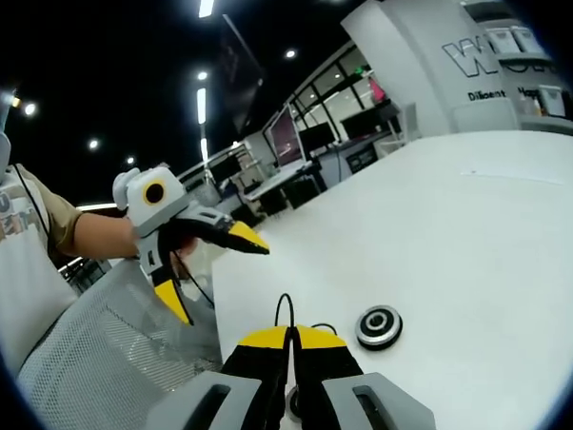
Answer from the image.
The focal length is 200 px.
- Could you check if the point at [272, 239] is closer to the camera than 0.8m? (Y/N)
- Y
- Can you measure the point at [161, 159] to the point at [248, 238] in metres? Tell me briefly.
- The segment joining the point at [161, 159] and the point at [248, 238] has a length of 4.705m.
- How far from the point at [330, 207] is the point at [426, 354] in metres? Tell me briefly.
- The distance of the point at [426, 354] from the point at [330, 207] is about 0.450m.
